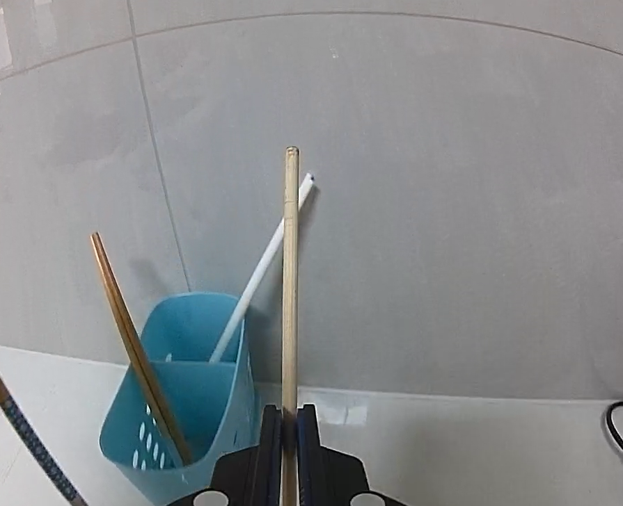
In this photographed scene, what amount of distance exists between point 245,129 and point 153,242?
0.13m

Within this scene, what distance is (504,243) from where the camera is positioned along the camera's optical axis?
28.7cm

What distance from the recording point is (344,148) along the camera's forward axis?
26.9cm

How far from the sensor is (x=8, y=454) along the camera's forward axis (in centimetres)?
33.2

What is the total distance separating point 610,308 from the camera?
29.8 cm

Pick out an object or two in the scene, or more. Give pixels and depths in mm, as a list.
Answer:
- white table (456,453): 336 mm

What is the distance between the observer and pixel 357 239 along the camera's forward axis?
0.30m

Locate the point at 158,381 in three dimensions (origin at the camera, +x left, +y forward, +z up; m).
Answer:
(0.112, 0.289, -0.092)

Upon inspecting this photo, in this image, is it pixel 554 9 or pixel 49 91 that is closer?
pixel 554 9

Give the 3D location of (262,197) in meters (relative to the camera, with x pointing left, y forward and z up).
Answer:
(0.034, 0.297, 0.039)

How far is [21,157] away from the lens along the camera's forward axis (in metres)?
0.30

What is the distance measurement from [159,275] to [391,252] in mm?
193

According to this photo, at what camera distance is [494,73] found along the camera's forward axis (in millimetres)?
225

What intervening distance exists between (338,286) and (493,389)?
0.19m

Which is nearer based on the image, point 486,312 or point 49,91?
point 49,91

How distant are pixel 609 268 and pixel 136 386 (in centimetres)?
37.2

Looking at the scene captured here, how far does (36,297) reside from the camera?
39.6 cm
